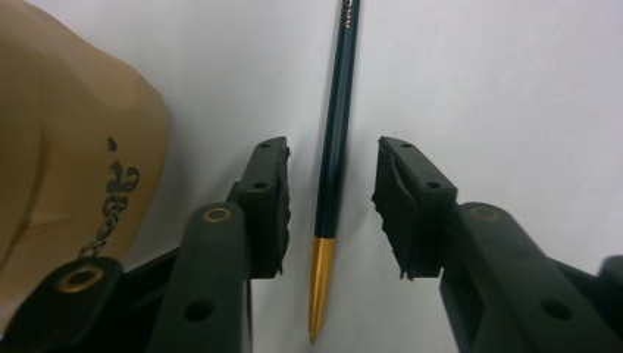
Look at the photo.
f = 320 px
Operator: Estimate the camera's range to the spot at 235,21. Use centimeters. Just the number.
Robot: 11.2
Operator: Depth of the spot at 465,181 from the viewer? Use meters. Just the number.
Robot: 0.119
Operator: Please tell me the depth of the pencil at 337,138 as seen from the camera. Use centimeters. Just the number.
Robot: 11.2
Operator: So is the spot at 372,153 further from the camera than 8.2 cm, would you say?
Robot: Yes.
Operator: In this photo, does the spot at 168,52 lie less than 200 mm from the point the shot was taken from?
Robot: Yes.
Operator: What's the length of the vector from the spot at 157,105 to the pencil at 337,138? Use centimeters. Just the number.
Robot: 6.0
